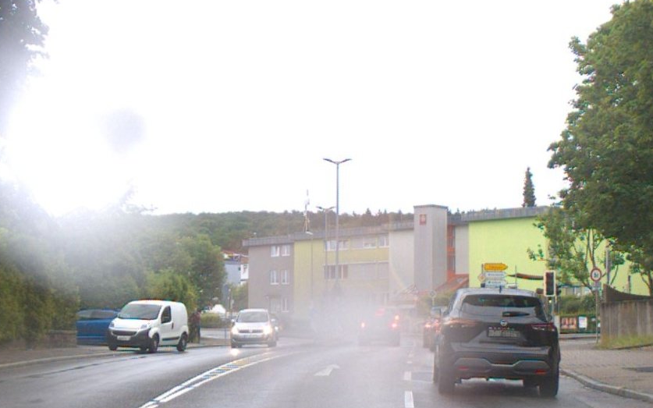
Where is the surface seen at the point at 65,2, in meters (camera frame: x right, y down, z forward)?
(-7.61, -5.58, 36.83)

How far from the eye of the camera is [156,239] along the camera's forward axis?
244ft

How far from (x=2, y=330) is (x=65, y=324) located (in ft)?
28.2

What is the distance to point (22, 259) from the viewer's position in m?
38.8

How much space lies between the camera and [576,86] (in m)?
52.8

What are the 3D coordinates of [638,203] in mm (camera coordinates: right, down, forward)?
(11670, -20, 47501)

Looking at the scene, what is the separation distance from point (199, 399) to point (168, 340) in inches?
1061

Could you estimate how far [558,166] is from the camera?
164 ft

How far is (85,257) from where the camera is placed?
51.4 metres

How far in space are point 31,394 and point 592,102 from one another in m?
36.3

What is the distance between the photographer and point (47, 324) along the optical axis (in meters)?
39.7

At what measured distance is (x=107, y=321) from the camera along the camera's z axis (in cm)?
4920

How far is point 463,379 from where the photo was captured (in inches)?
753

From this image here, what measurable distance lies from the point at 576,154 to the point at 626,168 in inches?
287

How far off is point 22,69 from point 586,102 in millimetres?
24933

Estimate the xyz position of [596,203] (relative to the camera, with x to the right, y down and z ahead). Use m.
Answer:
(10.04, -0.01, 47.18)

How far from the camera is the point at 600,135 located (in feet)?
165
